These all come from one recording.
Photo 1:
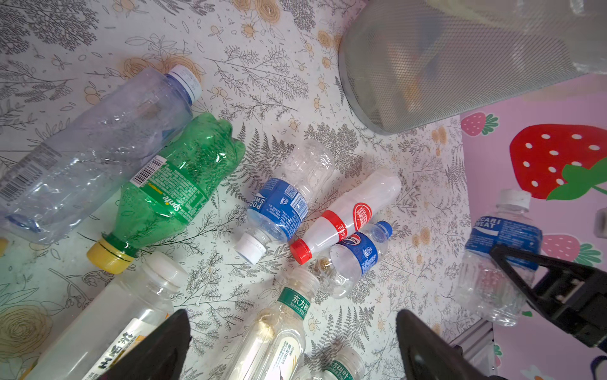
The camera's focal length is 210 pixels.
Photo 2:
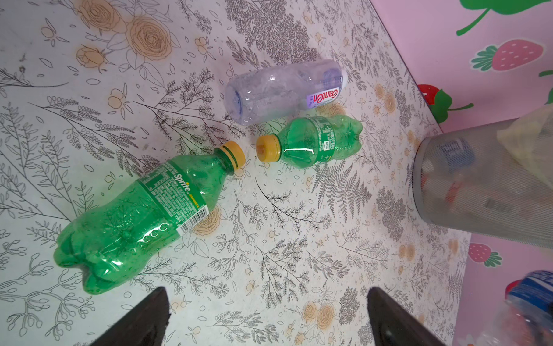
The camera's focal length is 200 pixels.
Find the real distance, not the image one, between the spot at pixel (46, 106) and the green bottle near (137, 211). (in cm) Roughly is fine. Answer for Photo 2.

12

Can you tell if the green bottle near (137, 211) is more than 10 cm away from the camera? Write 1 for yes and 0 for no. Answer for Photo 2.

1

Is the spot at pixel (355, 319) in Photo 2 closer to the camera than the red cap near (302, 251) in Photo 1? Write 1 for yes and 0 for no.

0

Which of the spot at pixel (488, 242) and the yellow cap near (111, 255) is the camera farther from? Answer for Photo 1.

spot at pixel (488, 242)

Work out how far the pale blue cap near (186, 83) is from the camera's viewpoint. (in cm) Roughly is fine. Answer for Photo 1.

21

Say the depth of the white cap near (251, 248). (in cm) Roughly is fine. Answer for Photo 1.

23

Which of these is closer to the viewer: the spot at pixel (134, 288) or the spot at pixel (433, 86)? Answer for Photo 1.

spot at pixel (134, 288)

